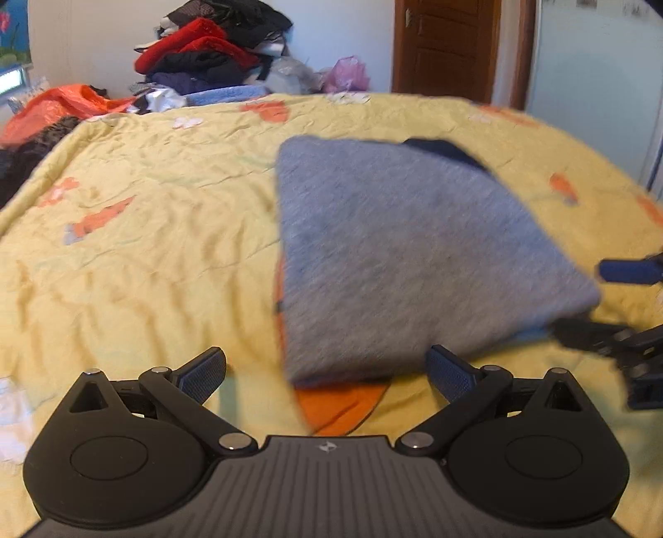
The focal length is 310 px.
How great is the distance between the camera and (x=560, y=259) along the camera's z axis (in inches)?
7.16

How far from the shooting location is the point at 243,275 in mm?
209

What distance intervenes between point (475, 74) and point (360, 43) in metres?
0.972

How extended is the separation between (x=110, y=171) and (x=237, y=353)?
395 millimetres

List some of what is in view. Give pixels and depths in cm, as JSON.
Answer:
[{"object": "yellow quilt", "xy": [145, 257], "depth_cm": 22.3}, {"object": "folded grey garment", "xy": [410, 257], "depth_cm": 18.5}]

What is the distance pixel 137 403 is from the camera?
0.250ft

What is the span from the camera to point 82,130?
17.44 inches

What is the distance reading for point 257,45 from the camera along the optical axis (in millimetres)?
1392

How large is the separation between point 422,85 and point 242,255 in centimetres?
244.2

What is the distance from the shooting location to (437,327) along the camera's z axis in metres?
0.154

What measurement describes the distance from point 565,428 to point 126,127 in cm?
76.4

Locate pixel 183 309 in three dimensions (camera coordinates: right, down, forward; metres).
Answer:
(-0.092, 0.021, 0.185)

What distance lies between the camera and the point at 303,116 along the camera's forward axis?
19.50 inches

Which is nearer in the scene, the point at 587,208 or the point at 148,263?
the point at 148,263

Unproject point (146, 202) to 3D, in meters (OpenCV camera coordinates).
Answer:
(-0.192, -0.080, 0.286)

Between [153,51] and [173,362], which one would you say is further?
[153,51]

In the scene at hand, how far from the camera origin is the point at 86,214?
0.917 ft
